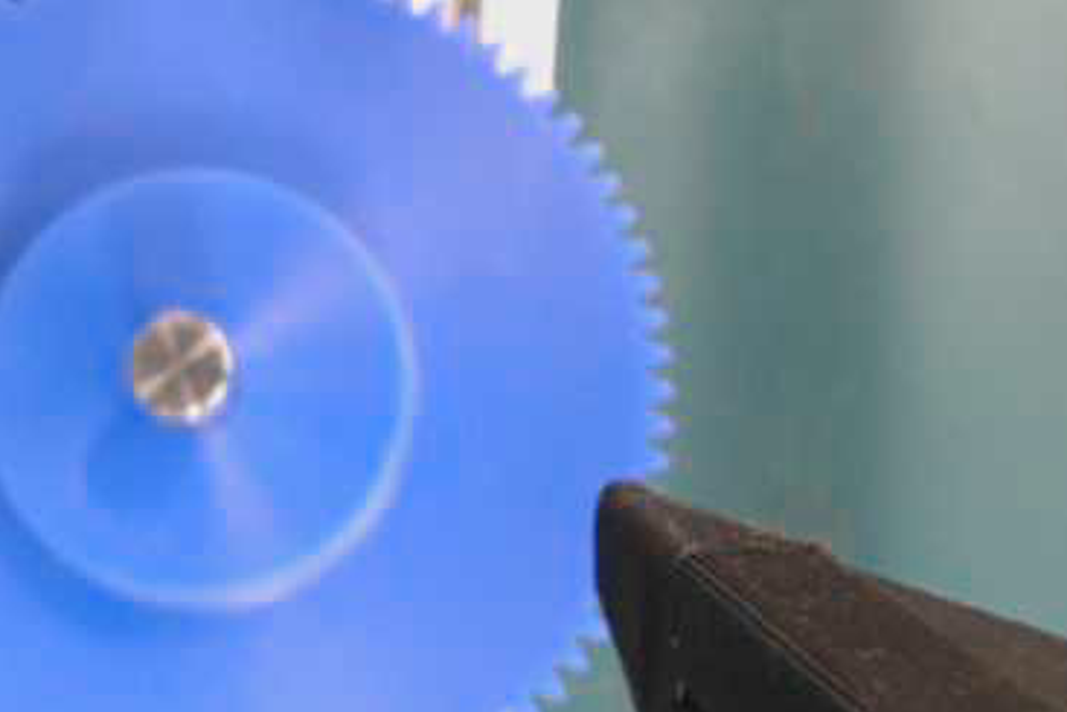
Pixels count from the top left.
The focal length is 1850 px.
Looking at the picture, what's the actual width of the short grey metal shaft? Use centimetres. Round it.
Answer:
About 1 cm.
